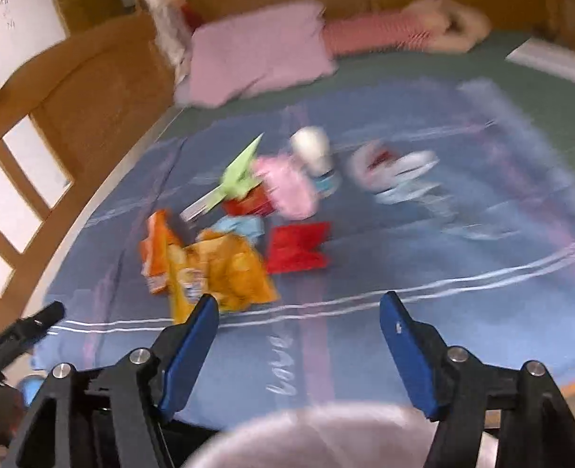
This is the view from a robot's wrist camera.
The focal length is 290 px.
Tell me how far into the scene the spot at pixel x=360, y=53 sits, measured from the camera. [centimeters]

92.0 cm

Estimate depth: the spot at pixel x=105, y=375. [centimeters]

6.4 cm

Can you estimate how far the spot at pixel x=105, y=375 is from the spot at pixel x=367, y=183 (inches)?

15.1 in

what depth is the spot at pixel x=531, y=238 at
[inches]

10.4 in

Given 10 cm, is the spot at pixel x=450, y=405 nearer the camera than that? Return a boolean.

true

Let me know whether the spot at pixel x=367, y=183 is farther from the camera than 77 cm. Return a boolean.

false

